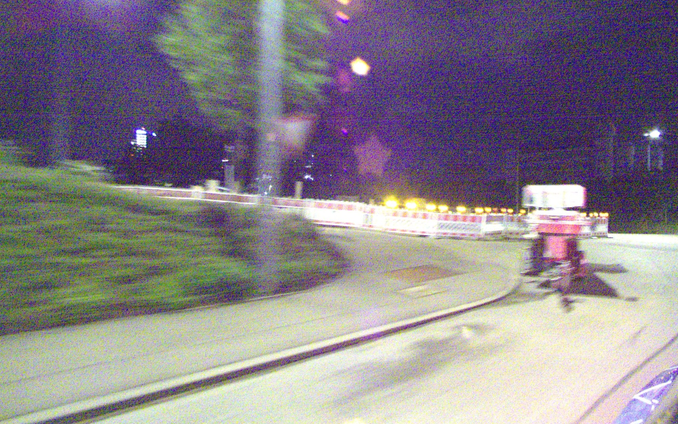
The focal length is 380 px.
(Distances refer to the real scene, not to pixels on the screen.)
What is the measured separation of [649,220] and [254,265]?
54.8 m

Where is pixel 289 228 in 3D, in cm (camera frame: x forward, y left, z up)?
(1000, 130, -42)

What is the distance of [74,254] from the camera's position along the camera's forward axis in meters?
6.56

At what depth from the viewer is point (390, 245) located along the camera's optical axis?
11137 millimetres

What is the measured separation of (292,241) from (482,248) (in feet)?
23.2

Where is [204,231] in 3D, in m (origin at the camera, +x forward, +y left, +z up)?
(8.46, 3.01, -0.42)

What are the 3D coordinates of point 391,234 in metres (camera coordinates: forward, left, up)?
(13.76, -1.93, -0.80)

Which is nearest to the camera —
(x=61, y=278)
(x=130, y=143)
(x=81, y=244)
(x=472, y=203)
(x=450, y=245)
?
(x=61, y=278)

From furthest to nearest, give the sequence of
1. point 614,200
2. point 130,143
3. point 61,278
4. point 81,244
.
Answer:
point 130,143
point 614,200
point 81,244
point 61,278

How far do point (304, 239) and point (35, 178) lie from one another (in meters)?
5.86

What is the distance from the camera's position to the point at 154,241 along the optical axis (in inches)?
295

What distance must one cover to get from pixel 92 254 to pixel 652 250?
17.7m

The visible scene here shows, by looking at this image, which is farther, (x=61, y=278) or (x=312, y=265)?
(x=312, y=265)

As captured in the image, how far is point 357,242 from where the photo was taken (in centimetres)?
1095

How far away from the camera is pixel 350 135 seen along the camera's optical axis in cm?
4098

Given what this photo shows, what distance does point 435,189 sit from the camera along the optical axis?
142 ft

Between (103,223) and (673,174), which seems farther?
(673,174)

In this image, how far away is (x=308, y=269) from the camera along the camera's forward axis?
7.98 meters

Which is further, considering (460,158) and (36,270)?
(460,158)

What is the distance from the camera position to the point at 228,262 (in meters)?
7.20

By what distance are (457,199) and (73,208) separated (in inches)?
1433

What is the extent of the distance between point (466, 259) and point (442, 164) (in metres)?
33.2

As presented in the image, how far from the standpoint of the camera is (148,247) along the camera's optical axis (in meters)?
7.18
